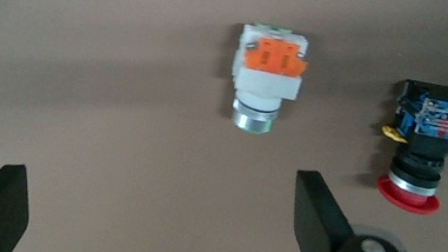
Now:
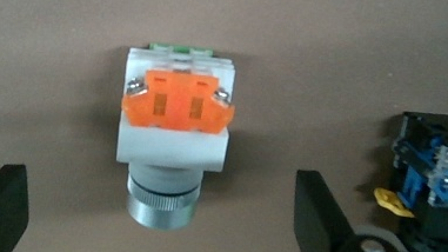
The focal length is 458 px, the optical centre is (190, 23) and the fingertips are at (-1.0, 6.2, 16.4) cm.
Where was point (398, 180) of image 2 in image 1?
[398, 121]
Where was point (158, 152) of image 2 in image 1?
[259, 85]
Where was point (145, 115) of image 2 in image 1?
[255, 63]
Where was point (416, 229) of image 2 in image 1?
[406, 149]
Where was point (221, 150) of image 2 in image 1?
[296, 87]
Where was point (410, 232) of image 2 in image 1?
[402, 152]
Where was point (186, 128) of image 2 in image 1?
[278, 73]
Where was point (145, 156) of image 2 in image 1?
[252, 86]
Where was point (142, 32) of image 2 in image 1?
[251, 15]
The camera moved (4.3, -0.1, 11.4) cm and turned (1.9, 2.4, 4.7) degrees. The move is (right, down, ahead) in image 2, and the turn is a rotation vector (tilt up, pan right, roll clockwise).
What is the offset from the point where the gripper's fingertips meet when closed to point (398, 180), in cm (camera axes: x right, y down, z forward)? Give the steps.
Same point in image 1: (398, 121)
Lens distortion: small
Corrected for the turn = (398, 121) rotated by (-1.9, -2.4, -4.7) degrees = (384, 119)
Parallax in y = 119 - 180 = -61 px
Pixels from centre = 119 - 23 = 96 px
Depth = (focal length * move down - pixels from centre * move ahead) / parallax = (458 * (-0.1) - 96 * 11.4) / (-61) = (-45.8 - 1094.4) / (-61) = -1140.2 / (-61) = 18.7 cm
Right of the camera = (x - centre x) * depth / focal length = (398 - 190) * 18.7 / 458 = 8.5 cm
Down from the camera = (y - centre y) * depth / focal length = (180 - 23) * 18.7 / 458 = 6.4 cm
From the fingertips = (right, down, depth) - fingertips = (8.5, 6.4, 18.7) - (-1.0, 6.2, 16.4) = (9.5, 0.2, 2.3) cm
If I closed now, would that point be between the fingertips? no
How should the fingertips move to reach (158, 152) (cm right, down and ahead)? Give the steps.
Same point in image 1: (259, 85)
Lens distortion: small
Corrected for the turn = (259, 85) rotated by (-1.9, -2.4, -4.7) degrees = (245, 95)
Parallax in x = 245 - 158 = 87 px
Pixels from centre = 245 - 190 = 55 px
Depth = (focal length * move right - pixels from centre * move ahead) / parallax = (458 * 4.3 - 55 * 11.4) / 87 = (1969.4 - 627) / 87 = 1342.4 / 87 = 15.4 cm
Right of the camera = (x - centre x) * depth / focal length = (158 - 190) * 15.4 / 458 = -1.1 cm
Down from the camera = (y - centre y) * depth / focal length = (152 - 23) * 15.4 / 458 = 4.3 cm
From the fingertips = (right, down, depth) - fingertips = (-1.1, 4.3, 15.4) - (-1.0, 6.2, 16.4) = (-0.1, -1.9, -1.0) cm
If I closed now, would that point be between the fingertips? no
